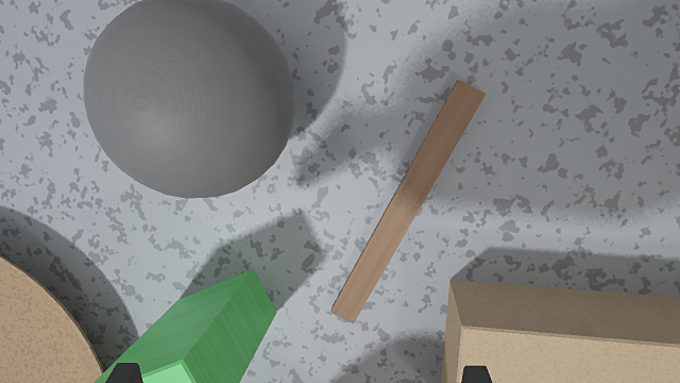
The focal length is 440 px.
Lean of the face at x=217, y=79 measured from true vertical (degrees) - 54 deg
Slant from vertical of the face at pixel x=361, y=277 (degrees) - 90 deg
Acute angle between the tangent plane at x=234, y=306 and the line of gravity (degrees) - 0 deg
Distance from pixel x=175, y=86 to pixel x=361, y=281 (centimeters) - 11.1 cm
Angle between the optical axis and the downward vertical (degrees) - 16 deg
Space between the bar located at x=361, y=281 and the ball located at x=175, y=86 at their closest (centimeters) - 4.9 cm
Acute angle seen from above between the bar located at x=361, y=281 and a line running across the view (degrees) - 64 deg
